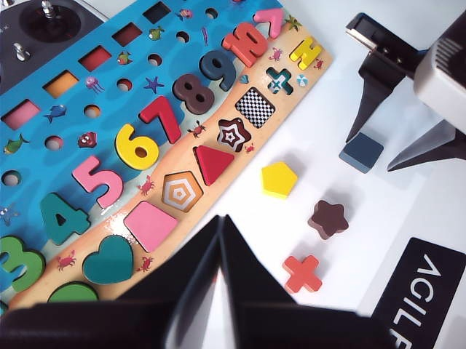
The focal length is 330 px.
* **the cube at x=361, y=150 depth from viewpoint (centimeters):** 33.6
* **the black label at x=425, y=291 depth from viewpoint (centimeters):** 29.1
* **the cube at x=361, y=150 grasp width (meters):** 0.032
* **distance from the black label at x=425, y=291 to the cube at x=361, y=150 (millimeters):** 140
